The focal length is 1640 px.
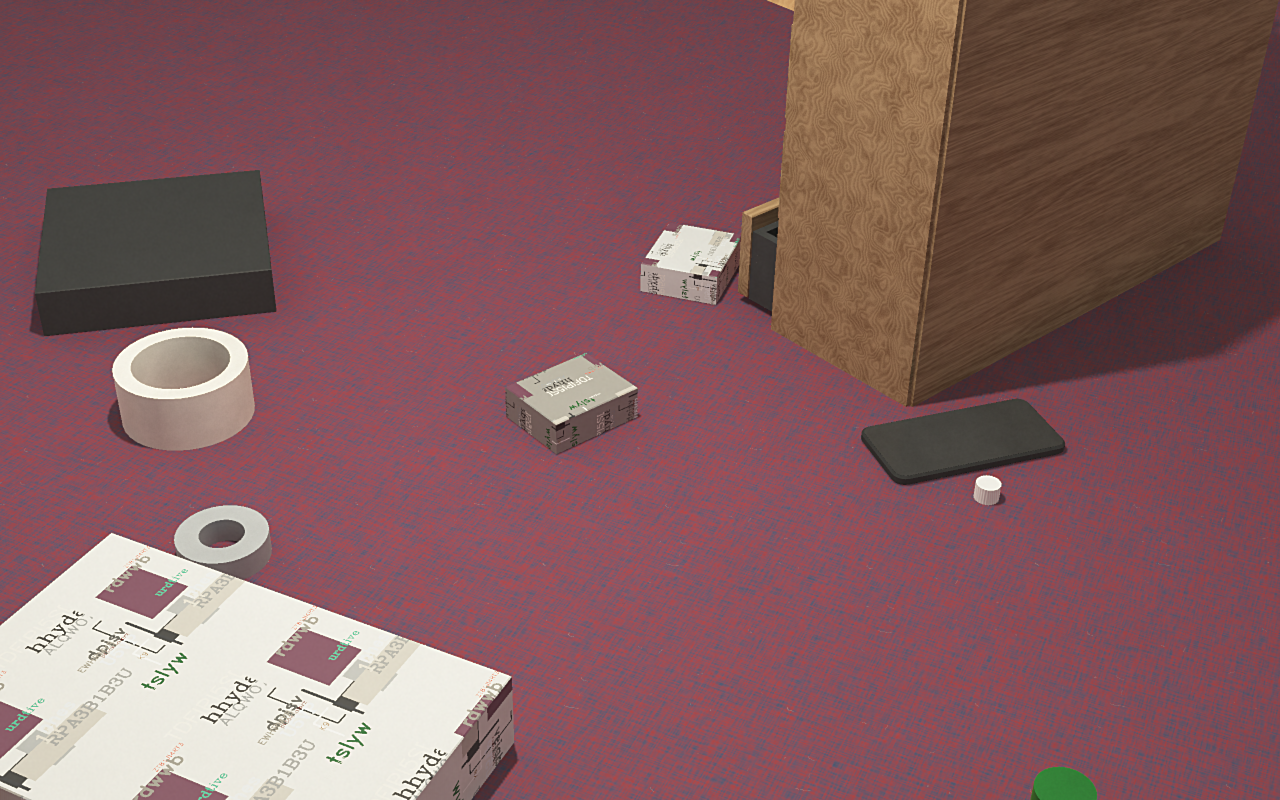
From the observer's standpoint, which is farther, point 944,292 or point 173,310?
point 173,310

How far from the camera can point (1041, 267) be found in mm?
1375

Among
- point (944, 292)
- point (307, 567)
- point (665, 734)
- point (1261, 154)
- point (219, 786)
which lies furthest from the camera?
point (1261, 154)

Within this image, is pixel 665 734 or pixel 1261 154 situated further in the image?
pixel 1261 154

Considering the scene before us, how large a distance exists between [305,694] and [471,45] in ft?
3.77

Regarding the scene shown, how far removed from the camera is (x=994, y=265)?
132.4 cm

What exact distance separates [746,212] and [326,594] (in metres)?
0.51

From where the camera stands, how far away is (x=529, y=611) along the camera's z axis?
1.12 metres

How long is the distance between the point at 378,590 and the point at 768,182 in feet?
2.32

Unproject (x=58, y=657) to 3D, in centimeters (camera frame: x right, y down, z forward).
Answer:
(-35.2, 15.6, 99.4)

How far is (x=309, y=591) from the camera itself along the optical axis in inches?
44.66

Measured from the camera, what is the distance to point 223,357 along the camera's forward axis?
51.71 inches

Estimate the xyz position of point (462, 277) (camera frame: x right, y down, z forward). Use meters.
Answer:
(-0.162, -0.112, 1.496)

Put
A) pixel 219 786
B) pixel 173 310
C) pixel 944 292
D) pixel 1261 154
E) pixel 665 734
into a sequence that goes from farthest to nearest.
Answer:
pixel 1261 154 > pixel 173 310 > pixel 944 292 > pixel 665 734 > pixel 219 786

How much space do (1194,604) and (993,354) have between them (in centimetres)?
31.7

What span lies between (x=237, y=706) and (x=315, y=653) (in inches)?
2.35

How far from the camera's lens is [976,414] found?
4.308 ft

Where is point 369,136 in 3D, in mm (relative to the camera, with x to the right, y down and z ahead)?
(-286, -279, 1740)

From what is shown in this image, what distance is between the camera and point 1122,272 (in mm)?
1477

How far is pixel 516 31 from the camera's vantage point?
6.534 ft

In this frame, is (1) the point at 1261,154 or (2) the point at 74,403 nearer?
(2) the point at 74,403

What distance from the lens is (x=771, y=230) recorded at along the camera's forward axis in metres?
1.43

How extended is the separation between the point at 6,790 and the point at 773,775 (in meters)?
0.44
